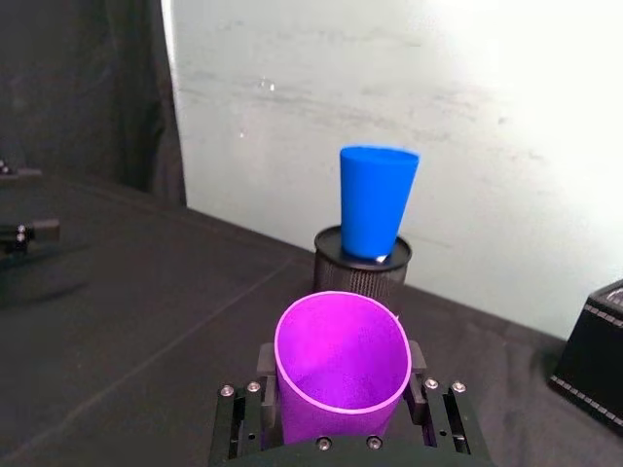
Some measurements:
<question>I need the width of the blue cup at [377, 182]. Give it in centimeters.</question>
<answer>5.0 cm.</answer>
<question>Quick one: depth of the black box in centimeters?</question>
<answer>29.7 cm.</answer>
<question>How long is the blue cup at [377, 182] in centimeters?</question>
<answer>9.6 cm.</answer>
